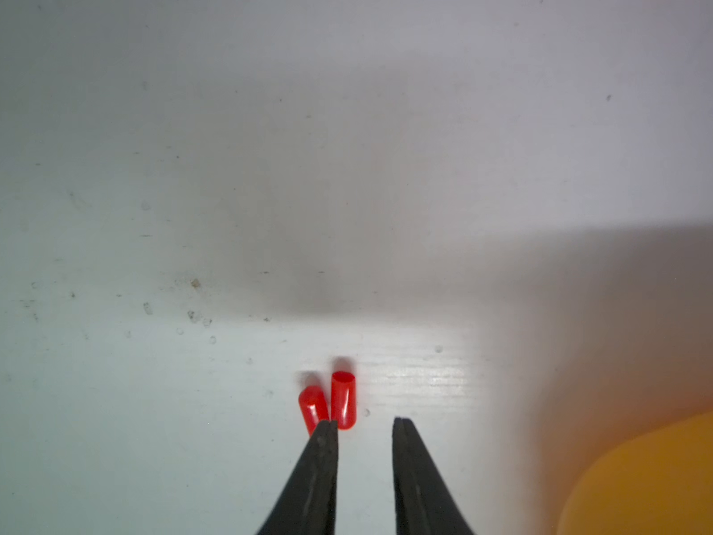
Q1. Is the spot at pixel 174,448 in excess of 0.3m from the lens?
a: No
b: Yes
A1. a

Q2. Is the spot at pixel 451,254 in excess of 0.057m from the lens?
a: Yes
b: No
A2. a

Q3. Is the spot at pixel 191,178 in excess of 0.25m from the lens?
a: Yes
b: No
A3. b

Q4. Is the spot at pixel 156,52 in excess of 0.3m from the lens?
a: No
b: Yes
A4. a

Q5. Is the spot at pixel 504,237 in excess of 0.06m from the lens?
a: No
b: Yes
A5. b

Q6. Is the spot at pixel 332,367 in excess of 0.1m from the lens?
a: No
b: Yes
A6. b

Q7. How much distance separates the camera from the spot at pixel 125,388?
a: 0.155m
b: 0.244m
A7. a

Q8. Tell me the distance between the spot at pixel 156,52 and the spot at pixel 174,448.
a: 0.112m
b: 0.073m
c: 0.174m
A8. c

